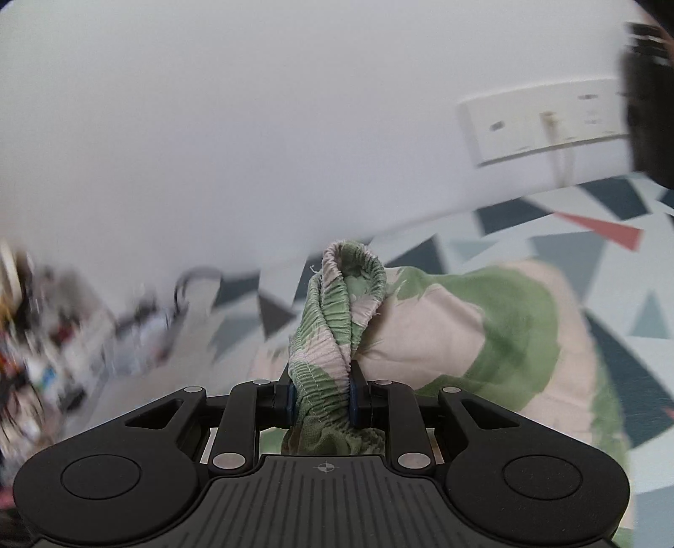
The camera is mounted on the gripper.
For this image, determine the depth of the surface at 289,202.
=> About 46 cm from the camera.
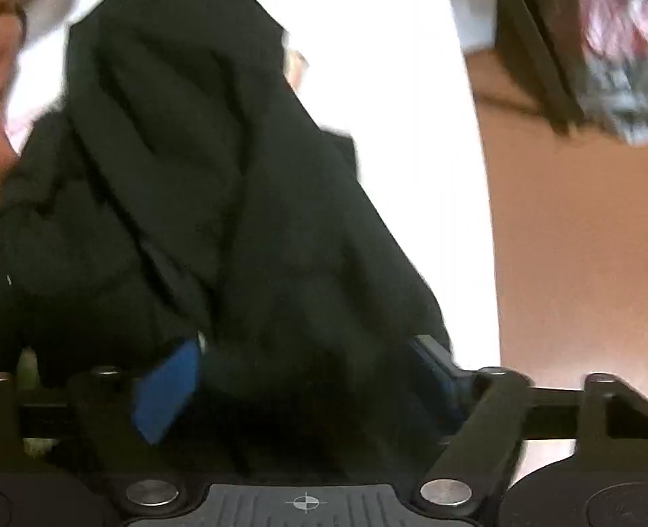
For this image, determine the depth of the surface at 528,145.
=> About 89 cm from the camera.
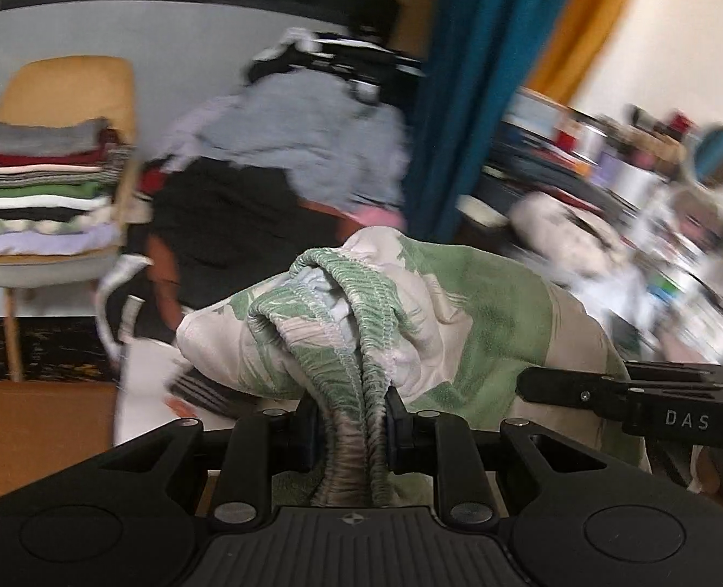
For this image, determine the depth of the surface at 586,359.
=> About 16 cm from the camera.
